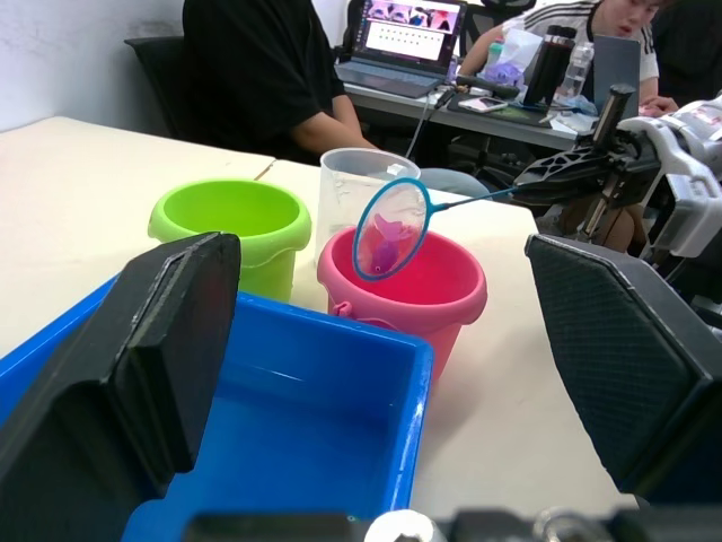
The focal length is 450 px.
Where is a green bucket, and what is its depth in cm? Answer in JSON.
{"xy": [269, 219], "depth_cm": 38.1}
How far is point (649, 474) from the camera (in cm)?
6.5
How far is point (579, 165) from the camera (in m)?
0.292
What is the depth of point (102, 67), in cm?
79.3
